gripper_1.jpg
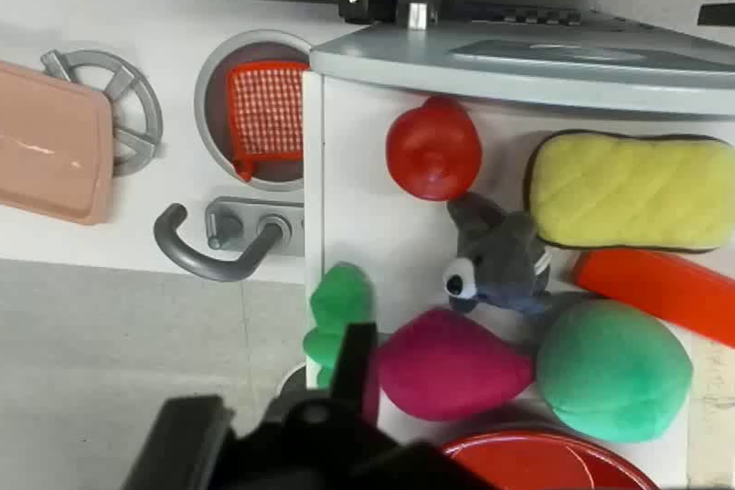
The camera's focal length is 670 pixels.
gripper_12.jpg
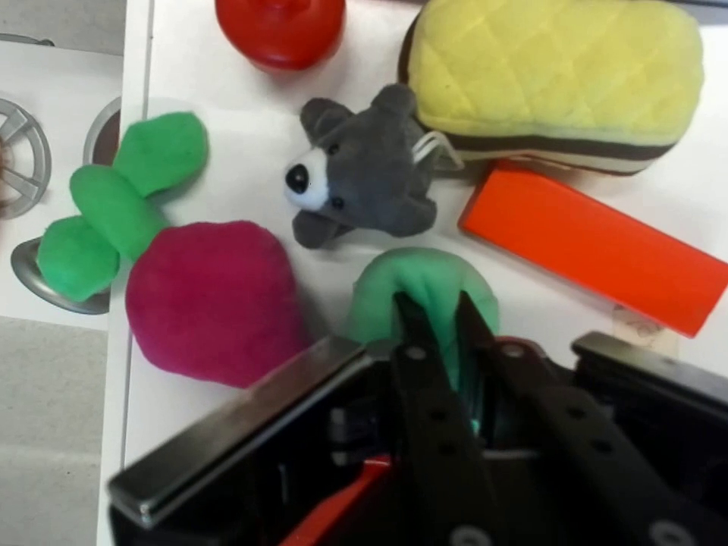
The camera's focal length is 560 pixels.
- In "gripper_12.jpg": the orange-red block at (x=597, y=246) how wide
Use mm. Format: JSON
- {"value_mm": 29}
